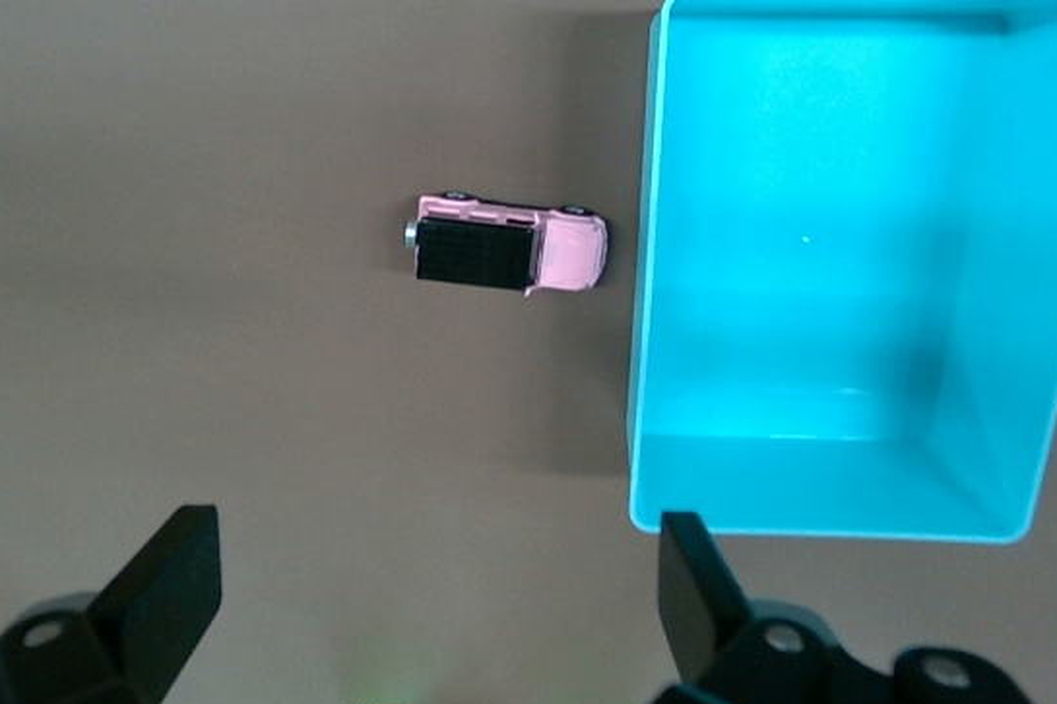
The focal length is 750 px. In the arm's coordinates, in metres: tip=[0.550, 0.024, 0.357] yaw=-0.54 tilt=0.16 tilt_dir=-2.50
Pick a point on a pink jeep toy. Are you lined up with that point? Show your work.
Pink jeep toy: pixel (466, 239)
Going straight down, the gripper lands at: (503, 213)
Offset right in the image ≈ -0.022 m
Offset up in the image ≈ -0.013 m
Image right, in the arm's axes = (cos(yaw), sin(yaw)) = (cos(-0.54), sin(-0.54)) = (0.858, -0.514)
Image up, in the arm's axes = (-sin(yaw), cos(yaw)) = (0.514, 0.858)
Move = offset right × image right + offset up × image up = -0.022 × (0.858, -0.514) + (-0.013) × (0.514, 0.858) = (-0.026, 0.000) m
Goal = tip + move = (0.550, 0.024) + (-0.026, 0.000) = (0.524, 0.024) m
Distance to move = √((-0.026)² + 0.000²) = 0.026 m
Lined up (within 0.02 m)? 0.026 ≥ 0.02, so no
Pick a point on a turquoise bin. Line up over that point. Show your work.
Turquoise bin: pixel (875, 161)
Going straight down, the gripper lands at: (503, 213)
Offset right in the image ≈ 0.241 m
Offset up in the image ≈ 0.027 m
Image right, in the arm's axes = (cos(yaw), sin(yaw)) = (cos(-0.54), sin(-0.54)) = (0.858, -0.514)
Image up, in the arm's axes = (-sin(yaw), cos(yaw)) = (0.514, 0.858)
Move = offset right × image right + offset up × image up = 0.241 × (0.858, -0.514) + 0.027 × (0.514, 0.858) = (0.221, -0.101) m
Goal = tip + move = (0.550, 0.024) + (0.221, -0.101) = (0.771, -0.077) m
Distance to move = √(0.221² + (-0.101)²) = 0.243 m
Lined up to begin with (within 0.02 m)? 0.243 ≥ 0.02, so no
